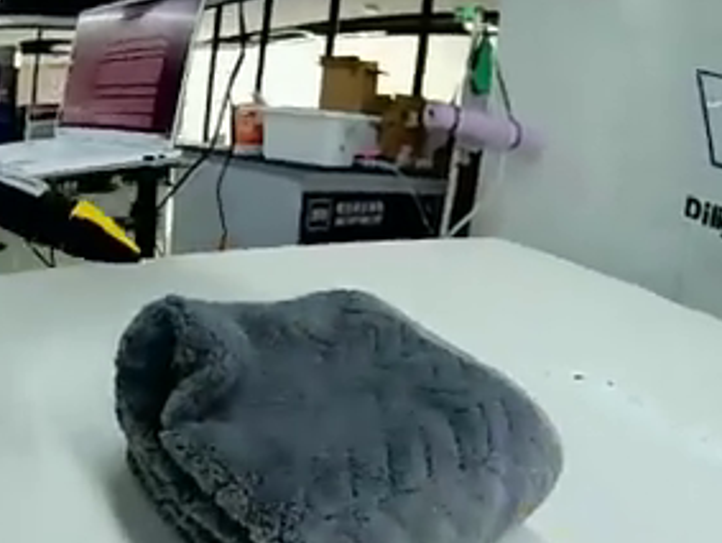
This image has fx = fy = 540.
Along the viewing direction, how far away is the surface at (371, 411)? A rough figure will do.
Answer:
22 centimetres
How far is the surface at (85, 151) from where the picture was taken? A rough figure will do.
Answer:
66 centimetres
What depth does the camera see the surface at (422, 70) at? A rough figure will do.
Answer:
383 centimetres
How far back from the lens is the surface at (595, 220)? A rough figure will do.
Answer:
245 centimetres
